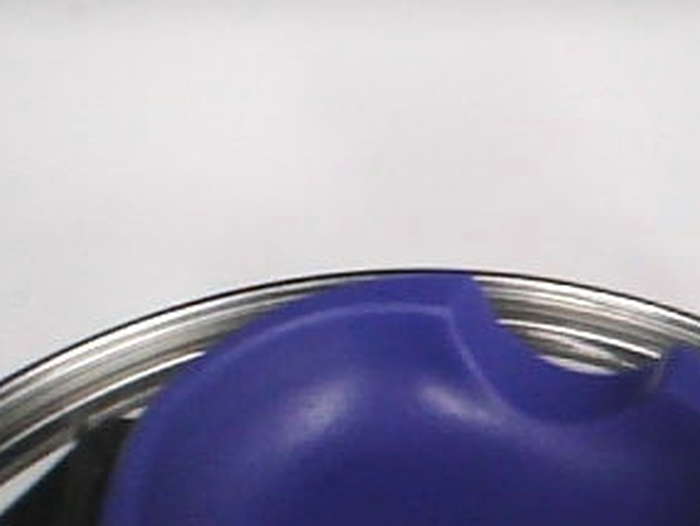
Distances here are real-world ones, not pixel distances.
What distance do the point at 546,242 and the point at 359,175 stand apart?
7.7 centimetres

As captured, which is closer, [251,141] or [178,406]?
[178,406]

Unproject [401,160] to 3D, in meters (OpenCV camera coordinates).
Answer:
(0.018, -0.035, 0.416)

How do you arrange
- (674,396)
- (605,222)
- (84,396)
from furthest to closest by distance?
(605,222) > (84,396) > (674,396)

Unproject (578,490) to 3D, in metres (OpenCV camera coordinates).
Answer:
(0.019, 0.019, 0.103)

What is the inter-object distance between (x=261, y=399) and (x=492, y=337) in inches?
0.83

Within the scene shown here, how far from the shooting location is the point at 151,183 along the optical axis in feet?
1.32

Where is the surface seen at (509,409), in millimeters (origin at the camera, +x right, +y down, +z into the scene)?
(14, 13, 106)

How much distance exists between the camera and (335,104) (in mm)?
401

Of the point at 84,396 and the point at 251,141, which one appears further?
the point at 251,141

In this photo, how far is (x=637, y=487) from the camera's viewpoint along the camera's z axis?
0.334 feet

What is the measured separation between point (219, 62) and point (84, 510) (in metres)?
0.30

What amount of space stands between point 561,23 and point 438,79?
46 millimetres

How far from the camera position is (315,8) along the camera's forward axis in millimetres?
383

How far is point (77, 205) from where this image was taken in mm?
403

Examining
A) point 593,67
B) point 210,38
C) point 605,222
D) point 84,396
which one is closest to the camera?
point 84,396

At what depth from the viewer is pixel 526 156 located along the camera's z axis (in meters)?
0.42

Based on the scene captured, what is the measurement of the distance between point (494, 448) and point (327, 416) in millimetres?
15

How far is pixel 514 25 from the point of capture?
0.40 metres

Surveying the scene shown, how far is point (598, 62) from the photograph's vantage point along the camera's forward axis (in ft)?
1.34

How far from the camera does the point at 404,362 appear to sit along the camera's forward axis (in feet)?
0.36

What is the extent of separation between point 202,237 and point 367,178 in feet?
0.19
